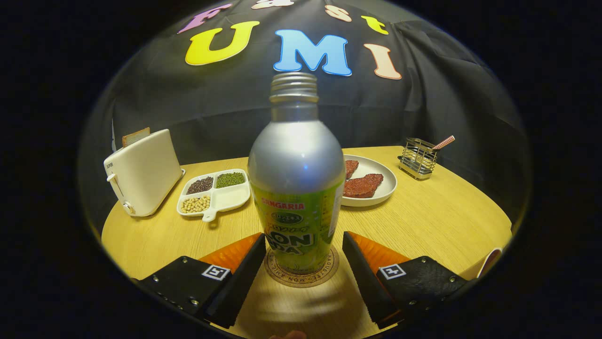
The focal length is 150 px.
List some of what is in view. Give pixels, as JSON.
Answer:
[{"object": "small square black-and-white marker", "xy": [216, 272]}]

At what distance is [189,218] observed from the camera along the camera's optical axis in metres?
0.18

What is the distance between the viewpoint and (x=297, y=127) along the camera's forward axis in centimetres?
7.2

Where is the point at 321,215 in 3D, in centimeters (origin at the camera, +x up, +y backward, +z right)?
(-2.8, -7.9, 0.9)

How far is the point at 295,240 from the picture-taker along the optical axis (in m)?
0.09

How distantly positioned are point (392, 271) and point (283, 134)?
0.351 ft

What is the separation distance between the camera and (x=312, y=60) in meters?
0.44

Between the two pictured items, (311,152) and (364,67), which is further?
(364,67)

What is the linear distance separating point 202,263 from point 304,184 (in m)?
0.09

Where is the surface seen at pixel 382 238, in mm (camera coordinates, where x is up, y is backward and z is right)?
(-98, -156, 98)

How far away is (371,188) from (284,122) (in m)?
0.23

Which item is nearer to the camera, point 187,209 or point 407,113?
point 187,209

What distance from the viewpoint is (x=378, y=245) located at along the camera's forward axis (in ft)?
0.34

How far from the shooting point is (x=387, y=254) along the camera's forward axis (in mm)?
86

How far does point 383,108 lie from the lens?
60.5 cm

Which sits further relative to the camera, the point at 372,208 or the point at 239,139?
the point at 239,139

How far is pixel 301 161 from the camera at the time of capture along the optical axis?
0.07 metres

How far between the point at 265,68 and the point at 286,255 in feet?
2.04
